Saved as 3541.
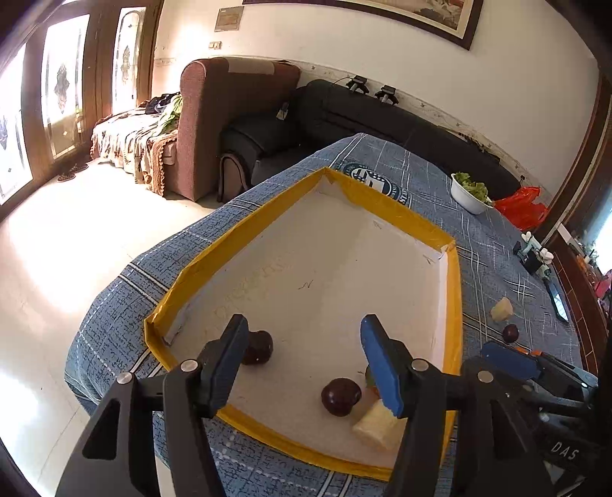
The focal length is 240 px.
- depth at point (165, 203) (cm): 134.6
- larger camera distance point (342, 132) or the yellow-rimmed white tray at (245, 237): point (342, 132)
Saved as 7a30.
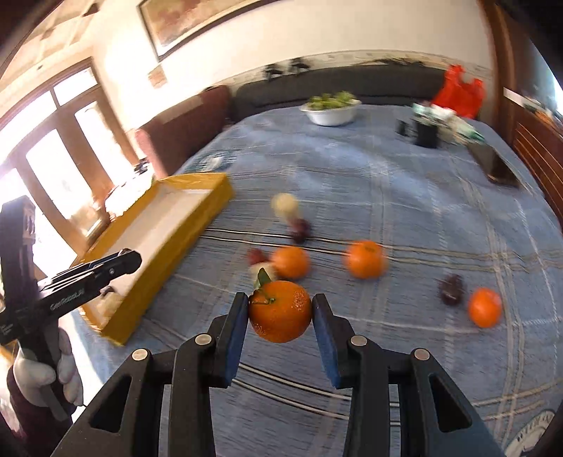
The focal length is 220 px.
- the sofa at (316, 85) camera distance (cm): 119.7
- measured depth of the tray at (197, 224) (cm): 29.9
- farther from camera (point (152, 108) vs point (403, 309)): point (152, 108)
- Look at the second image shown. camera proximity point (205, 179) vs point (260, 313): point (260, 313)
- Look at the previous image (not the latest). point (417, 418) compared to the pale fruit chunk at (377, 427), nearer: point (417, 418)
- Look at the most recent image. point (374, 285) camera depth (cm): 19.0
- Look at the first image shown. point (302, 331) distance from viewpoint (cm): 19.1
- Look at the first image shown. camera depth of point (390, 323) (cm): 21.9
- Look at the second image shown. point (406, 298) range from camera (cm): 17.0
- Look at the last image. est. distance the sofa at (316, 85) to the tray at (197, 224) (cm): 144.9
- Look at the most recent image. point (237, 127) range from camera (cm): 65.9
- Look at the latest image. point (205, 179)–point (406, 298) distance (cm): 37.6
